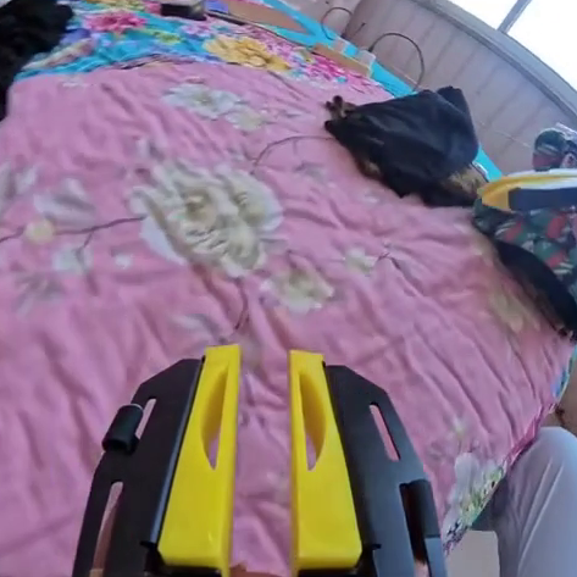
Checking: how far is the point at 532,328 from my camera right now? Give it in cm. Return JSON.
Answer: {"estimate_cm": 46.6}
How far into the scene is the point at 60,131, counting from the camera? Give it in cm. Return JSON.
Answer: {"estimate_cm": 33.2}
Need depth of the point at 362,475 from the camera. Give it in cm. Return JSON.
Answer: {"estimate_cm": 7.1}
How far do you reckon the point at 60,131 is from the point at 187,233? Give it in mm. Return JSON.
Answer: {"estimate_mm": 217}
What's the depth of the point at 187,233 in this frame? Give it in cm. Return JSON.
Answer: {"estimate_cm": 32.4}
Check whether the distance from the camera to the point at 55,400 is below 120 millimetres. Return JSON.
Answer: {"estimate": false}
